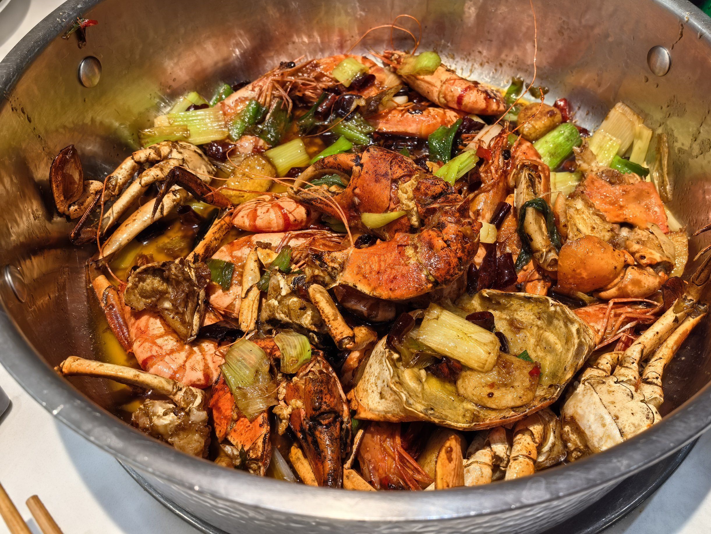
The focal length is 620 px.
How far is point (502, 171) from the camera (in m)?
0.357
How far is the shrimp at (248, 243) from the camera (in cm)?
26.5
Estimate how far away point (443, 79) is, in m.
0.423
